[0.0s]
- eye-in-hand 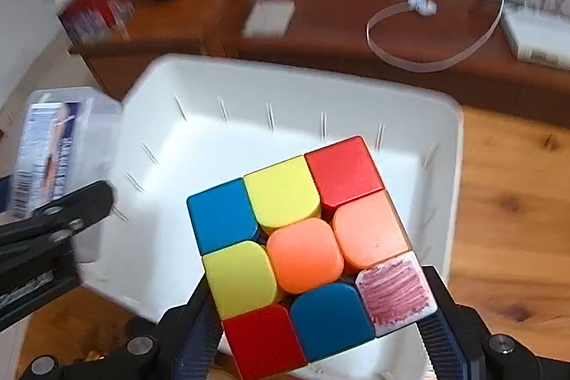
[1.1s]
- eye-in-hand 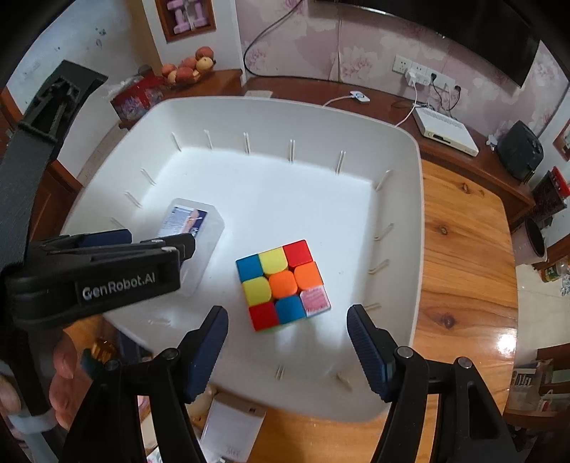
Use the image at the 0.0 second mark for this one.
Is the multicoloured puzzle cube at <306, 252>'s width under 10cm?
yes
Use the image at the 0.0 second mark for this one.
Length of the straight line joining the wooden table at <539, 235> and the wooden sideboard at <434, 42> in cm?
Just about 72.6cm.
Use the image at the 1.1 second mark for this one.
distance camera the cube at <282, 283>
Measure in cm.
The cube at <282, 283> sits about 14.7cm away.
